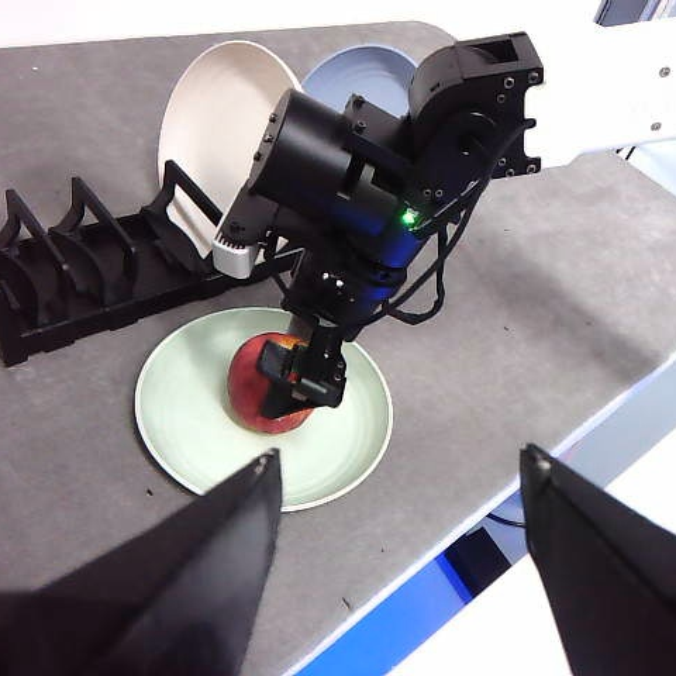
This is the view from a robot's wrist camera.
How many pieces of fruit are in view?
One

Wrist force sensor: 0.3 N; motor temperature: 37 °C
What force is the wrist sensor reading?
0.3 N

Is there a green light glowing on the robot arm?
Yes, there is

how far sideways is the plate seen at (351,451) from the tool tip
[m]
left by 0.041 metres

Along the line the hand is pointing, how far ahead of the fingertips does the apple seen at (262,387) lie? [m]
0.308 metres

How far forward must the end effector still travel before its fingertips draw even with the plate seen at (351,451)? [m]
0.336 metres

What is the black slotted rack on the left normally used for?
It is used for holding plates or dishes upright.

